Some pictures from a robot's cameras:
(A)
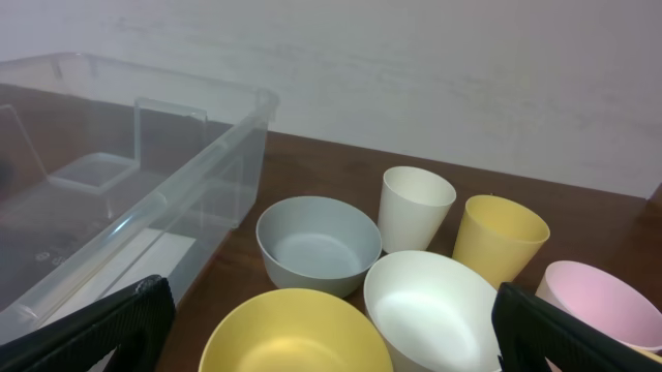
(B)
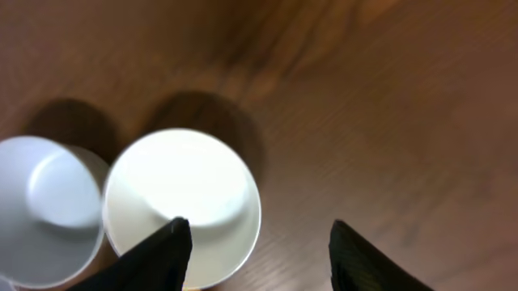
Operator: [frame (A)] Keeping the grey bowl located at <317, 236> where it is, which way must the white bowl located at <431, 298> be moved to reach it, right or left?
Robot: Left
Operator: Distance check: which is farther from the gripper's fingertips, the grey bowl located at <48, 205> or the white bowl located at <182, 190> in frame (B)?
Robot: The grey bowl
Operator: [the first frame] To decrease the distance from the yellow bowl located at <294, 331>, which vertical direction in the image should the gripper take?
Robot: Down
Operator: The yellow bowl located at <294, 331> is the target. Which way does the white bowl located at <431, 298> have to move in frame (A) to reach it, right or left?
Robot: Left
